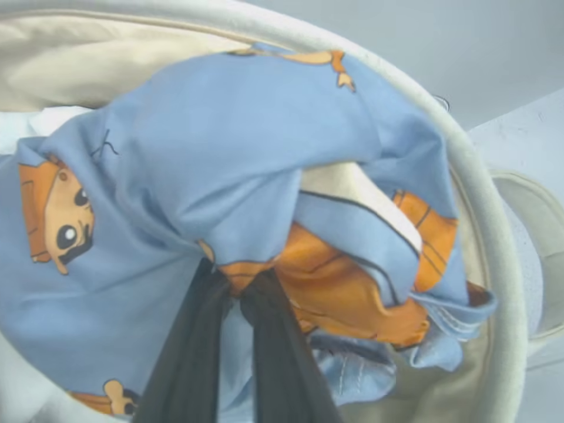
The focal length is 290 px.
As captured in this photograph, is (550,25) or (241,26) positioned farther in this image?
(550,25)

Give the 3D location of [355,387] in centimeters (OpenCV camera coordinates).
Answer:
(2.9, 7.1, 12.2)

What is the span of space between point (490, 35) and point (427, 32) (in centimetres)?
3.7

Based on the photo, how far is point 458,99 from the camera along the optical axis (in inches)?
9.52

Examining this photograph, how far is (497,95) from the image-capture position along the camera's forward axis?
0.781ft

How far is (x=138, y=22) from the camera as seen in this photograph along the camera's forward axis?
0.421ft

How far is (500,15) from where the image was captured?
15.5cm

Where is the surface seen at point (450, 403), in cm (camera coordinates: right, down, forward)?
(7.7, 8.9, 14.3)

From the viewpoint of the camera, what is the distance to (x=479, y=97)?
9.42 inches

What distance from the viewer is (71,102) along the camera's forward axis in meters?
0.156

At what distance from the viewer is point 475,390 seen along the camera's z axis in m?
0.139

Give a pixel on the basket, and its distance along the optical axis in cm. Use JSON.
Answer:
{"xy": [481, 194], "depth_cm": 14.6}

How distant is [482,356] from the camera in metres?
0.143

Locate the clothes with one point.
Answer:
(198,194)

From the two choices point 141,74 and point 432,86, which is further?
point 432,86

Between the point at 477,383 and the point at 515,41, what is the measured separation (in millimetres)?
186

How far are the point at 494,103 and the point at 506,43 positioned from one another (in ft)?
0.277

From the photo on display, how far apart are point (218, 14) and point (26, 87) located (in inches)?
4.55

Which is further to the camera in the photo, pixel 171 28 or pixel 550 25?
pixel 550 25
